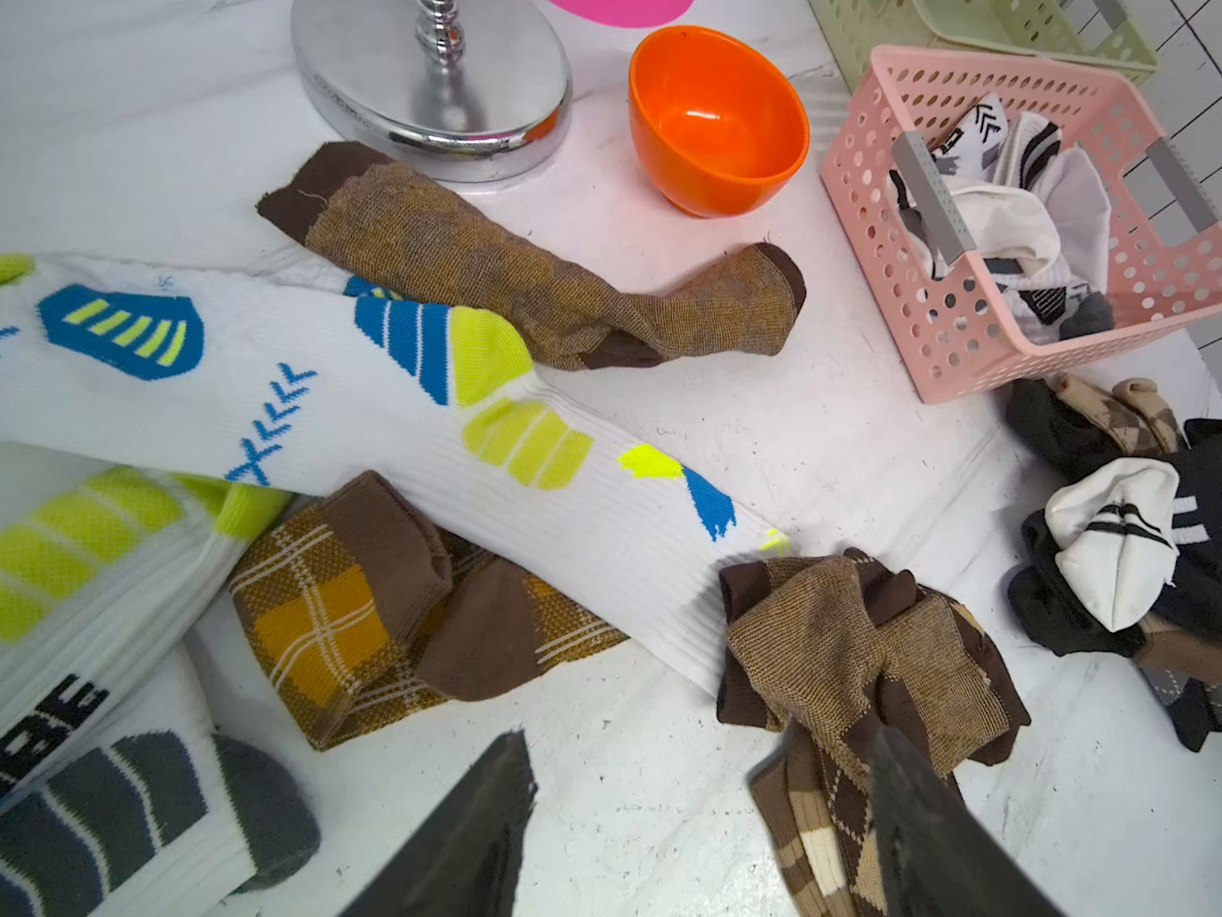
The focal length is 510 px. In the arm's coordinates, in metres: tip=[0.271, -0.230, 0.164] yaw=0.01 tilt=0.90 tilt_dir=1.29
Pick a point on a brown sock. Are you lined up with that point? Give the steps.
Brown sock: pixel (358, 208)
Going straight down, the gripper lands at: (568, 710)
Gap right in the picture ≈ -0.111 m
Gap up in the picture ≈ 0.192 m
Picture right, in the arm's axes = (cos(yaw), sin(yaw)) = (cos(0.01), sin(0.01)) = (1.000, 0.010)
Picture up, in the arm's axes = (-sin(yaw), cos(yaw)) = (-0.010, 1.000)
Move = gap right × picture right + gap up × picture up = -0.111 × (1.000, 0.010) + 0.192 × (-0.010, 1.000) = (-0.113, 0.191) m
Goal = tip + move = (0.271, -0.230) + (-0.113, 0.191) = (0.158, -0.039) m
Distance to move = √((-0.113)² + 0.191²) = 0.222 m
Lined up (within 0.02 m)? 0.222 ≥ 0.02, so no
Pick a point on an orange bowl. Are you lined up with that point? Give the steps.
Orange bowl: pixel (719, 122)
Going straight down, the gripper lands at: (568, 710)
Gap right in the picture ≈ 0.069 m
Gap up in the picture ≈ 0.328 m
Picture right, in the arm's axes = (cos(yaw), sin(yaw)) = (cos(0.01), sin(0.01)) = (1.000, 0.010)
Picture up, in the arm's axes = (-sin(yaw), cos(yaw)) = (-0.010, 1.000)
Move = gap right × picture right + gap up × picture up = 0.069 × (1.000, 0.010) + 0.328 × (-0.010, 1.000) = (0.066, 0.329) m
Goal = tip + move = (0.271, -0.230) + (0.066, 0.329) = (0.337, 0.099) m
Distance to move = √(0.066² + 0.329²) = 0.336 m
Lined up (within 0.02 m)? 0.336 ≥ 0.02, so no
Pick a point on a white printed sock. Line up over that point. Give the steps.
White printed sock: pixel (215, 374)
Going straight down, the gripper lands at: (568, 710)
Gap right in the picture ≈ -0.147 m
Gap up in the picture ≈ 0.115 m
Picture right, in the arm's axes = (cos(yaw), sin(yaw)) = (cos(0.01), sin(0.01)) = (1.000, 0.010)
Picture up, in the arm's axes = (-sin(yaw), cos(yaw)) = (-0.010, 1.000)
Move = gap right × picture right + gap up × picture up = -0.147 × (1.000, 0.010) + 0.115 × (-0.010, 1.000) = (-0.148, 0.114) m
Goal = tip + move = (0.271, -0.230) + (-0.148, 0.114) = (0.123, -0.116) m
Distance to move = √((-0.148)² + 0.114²) = 0.187 m
Already lined up (within 0.02 m)? 0.187 ≥ 0.02, so no
